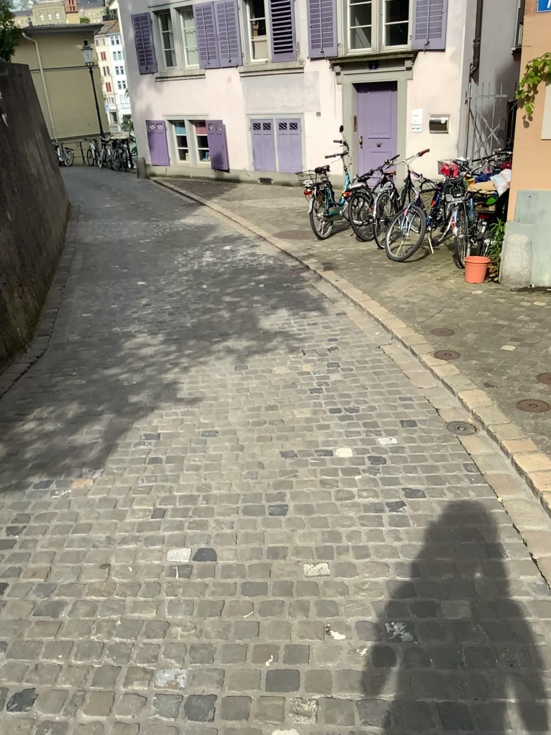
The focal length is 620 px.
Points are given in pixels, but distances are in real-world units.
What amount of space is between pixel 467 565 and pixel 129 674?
1.28 meters

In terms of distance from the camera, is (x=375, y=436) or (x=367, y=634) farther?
(x=375, y=436)

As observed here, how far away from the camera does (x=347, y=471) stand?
3.06 meters

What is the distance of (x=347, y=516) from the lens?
8.82 feet

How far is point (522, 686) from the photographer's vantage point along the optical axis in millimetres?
1826

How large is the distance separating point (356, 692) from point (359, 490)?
1.14 meters

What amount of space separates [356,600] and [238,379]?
7.31 feet

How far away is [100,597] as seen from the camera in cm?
223

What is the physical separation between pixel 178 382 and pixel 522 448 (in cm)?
223

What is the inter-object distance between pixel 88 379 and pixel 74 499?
160cm

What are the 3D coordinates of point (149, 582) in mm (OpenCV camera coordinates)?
(-467, 835, 2299)

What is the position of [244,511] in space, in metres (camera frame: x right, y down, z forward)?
(-0.14, 0.68, 2.74)

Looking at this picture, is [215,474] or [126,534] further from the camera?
[215,474]

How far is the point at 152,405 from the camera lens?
3891 mm

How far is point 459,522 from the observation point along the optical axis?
2.62m

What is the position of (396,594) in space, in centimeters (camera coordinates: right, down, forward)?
(44, 84, 221)

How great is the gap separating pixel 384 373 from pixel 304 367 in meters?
0.57

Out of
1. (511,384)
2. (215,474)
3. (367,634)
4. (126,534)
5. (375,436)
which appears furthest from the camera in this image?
(511,384)

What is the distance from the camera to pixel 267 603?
7.17 ft

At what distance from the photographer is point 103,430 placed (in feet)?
11.7

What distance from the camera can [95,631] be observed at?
206 cm

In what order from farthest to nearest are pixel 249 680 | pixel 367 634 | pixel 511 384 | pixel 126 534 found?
1. pixel 511 384
2. pixel 126 534
3. pixel 367 634
4. pixel 249 680
